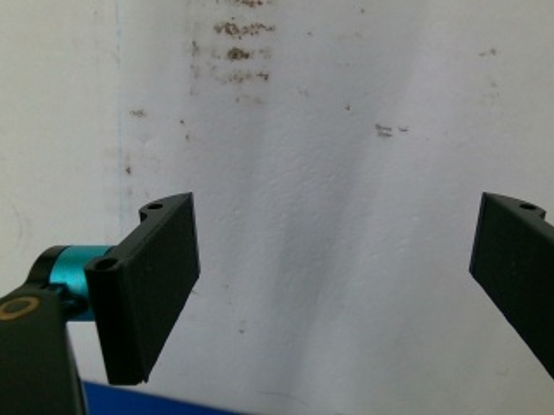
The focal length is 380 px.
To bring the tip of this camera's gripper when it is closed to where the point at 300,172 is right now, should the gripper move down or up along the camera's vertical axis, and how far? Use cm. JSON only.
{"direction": "up", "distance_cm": 2.6}

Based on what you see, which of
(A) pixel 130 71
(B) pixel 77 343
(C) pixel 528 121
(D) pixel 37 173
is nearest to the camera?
(C) pixel 528 121

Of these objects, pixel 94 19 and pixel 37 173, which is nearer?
pixel 94 19

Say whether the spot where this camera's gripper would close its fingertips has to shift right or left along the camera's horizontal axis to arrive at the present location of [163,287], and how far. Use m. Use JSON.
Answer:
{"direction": "left", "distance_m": 0.043}

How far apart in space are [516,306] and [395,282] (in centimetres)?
12.8

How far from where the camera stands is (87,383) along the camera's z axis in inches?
10.39

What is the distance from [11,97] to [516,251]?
0.796ft

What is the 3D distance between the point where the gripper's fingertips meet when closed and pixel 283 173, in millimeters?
93

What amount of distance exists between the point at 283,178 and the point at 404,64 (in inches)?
3.24

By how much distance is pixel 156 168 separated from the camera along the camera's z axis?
0.209 m

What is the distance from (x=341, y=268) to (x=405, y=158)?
2.80 inches

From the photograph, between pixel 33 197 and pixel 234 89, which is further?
pixel 33 197

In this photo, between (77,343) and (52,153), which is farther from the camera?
(77,343)

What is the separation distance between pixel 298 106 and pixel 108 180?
11.4 cm

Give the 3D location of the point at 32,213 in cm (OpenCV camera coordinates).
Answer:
(-14.3, 0.4, 22.9)

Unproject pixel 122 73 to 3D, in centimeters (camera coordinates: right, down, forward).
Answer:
(-7.8, -6.8, 19.6)

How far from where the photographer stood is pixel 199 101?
0.639ft

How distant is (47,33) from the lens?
0.195 meters

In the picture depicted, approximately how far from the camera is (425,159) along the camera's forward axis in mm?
188

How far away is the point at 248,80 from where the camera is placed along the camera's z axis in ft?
0.618

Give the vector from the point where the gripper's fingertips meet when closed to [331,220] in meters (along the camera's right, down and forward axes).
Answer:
(0.012, 0.000, 0.092)

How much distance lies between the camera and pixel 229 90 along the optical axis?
0.627 ft

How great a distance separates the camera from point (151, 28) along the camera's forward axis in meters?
0.187

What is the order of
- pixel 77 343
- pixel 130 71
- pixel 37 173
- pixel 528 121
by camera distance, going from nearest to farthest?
pixel 528 121, pixel 130 71, pixel 37 173, pixel 77 343

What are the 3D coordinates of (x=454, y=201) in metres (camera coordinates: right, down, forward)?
(0.094, -0.003, 0.192)

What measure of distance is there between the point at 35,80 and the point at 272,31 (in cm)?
12.7

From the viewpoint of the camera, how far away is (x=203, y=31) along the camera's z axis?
7.24 inches
